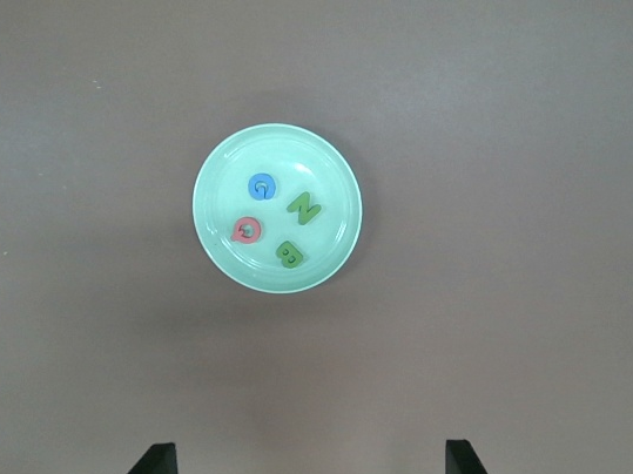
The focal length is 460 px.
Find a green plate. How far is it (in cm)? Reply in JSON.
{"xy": [277, 208], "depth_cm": 55.1}
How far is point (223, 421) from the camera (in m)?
0.639
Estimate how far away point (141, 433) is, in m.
0.647
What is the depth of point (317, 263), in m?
0.563
